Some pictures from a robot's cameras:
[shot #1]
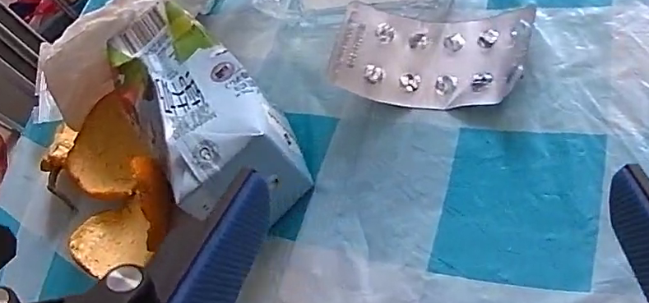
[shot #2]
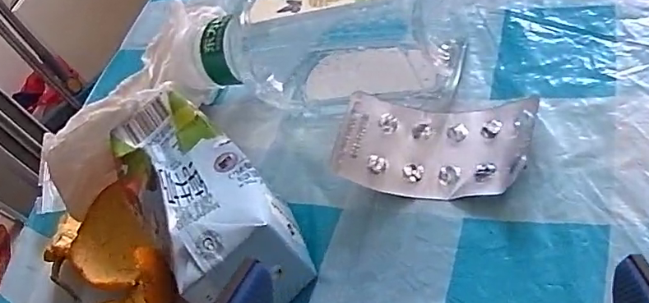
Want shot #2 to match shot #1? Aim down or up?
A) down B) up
A
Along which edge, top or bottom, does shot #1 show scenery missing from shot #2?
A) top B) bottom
B
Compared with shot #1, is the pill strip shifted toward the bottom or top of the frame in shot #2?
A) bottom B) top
A
